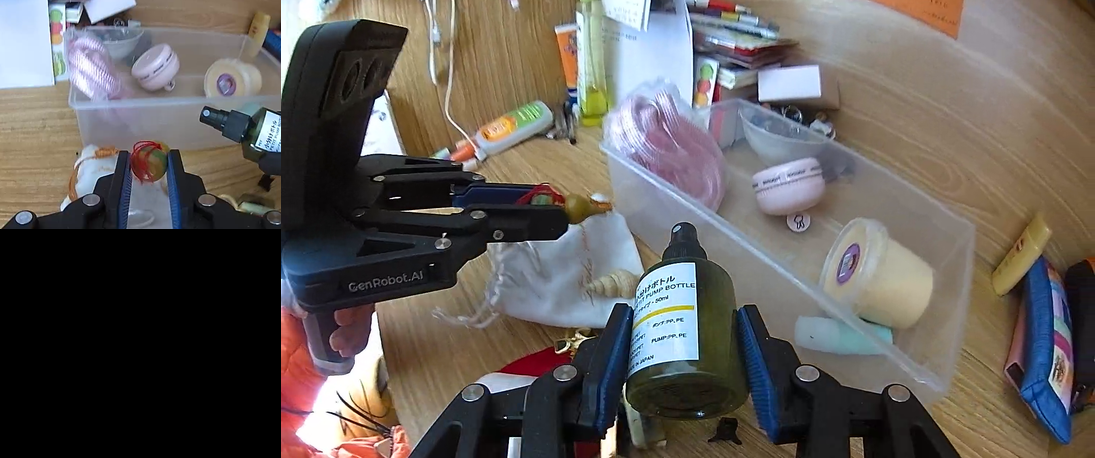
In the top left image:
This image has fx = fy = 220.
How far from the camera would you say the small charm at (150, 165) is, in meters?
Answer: 0.11
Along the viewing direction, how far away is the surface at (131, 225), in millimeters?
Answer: 126
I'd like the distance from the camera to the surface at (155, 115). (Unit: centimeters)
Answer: 19
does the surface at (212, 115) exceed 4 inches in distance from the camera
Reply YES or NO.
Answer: YES.
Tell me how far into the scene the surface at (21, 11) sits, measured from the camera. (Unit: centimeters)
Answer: 22
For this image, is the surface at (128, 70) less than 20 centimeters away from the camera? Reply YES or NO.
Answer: NO.
